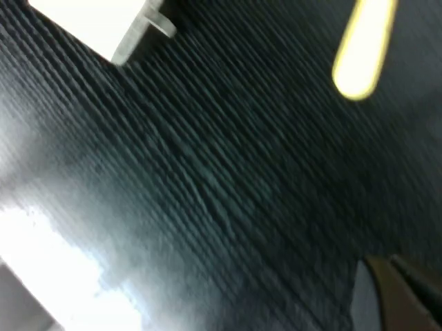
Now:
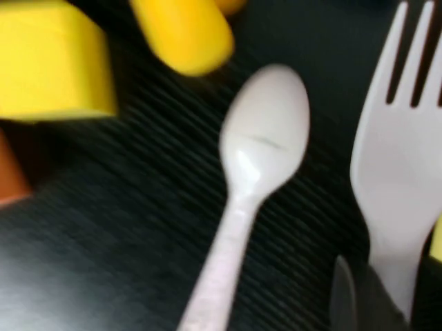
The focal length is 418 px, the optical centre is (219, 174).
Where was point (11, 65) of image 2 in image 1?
out of view
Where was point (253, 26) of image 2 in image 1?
out of view
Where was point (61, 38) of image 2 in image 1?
out of view
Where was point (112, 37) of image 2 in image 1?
out of view
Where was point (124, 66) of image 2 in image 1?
out of view
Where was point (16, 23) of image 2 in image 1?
out of view
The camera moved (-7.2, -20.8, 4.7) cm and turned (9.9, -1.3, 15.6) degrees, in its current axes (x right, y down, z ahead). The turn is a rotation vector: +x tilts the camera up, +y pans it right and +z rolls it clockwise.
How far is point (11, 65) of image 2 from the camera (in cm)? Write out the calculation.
Same point in image 1: out of view, so can't triangulate
Depth ≈ 18.3 cm
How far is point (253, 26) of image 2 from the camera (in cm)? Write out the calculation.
Same point in image 1: out of view, so can't triangulate
Depth ≈ 22.3 cm
